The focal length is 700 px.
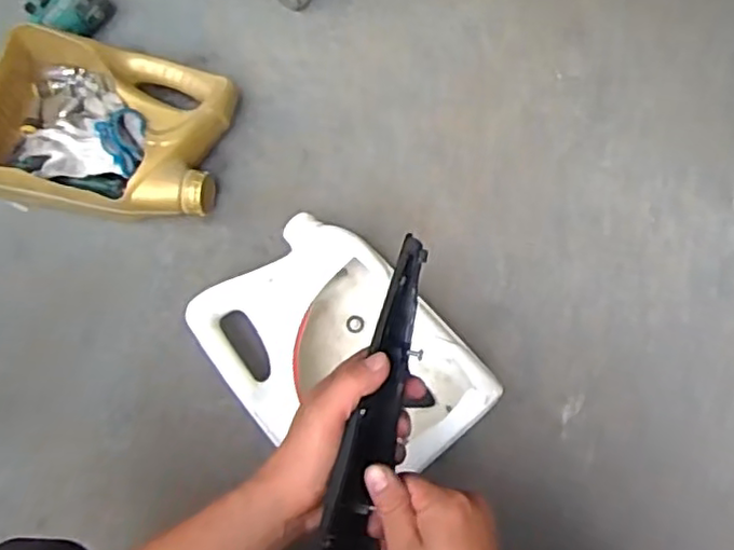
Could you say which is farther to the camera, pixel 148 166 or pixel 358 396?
pixel 148 166

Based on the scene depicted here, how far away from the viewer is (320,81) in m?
0.94

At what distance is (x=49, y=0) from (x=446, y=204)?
1.959ft

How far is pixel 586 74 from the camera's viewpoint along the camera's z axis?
928 millimetres

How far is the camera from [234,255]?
33.55 inches

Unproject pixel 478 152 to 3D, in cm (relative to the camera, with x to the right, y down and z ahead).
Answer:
(14.0, -15.4, 88.6)

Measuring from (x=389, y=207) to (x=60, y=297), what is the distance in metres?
0.41

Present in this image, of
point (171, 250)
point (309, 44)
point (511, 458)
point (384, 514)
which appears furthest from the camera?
point (309, 44)

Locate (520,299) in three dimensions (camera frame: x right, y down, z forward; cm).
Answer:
(18.0, 2.8, 82.8)

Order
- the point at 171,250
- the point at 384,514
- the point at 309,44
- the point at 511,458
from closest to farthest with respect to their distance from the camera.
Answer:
the point at 384,514, the point at 511,458, the point at 171,250, the point at 309,44

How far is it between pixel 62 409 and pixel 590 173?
0.69 metres

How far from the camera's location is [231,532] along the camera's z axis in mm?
429

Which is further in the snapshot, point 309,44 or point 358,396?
point 309,44

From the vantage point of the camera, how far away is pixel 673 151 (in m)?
0.89

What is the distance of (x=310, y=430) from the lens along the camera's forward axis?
0.44 m

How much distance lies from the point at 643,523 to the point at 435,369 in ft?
0.87

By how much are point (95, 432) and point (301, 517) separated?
424mm

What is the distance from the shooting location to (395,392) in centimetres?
51.0

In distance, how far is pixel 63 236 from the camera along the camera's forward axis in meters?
0.88

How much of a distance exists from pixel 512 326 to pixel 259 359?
291 mm

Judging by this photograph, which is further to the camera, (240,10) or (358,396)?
(240,10)

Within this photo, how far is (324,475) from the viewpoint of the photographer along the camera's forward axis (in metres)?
0.44

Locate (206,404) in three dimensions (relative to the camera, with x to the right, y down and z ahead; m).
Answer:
(-0.181, 0.147, 0.792)
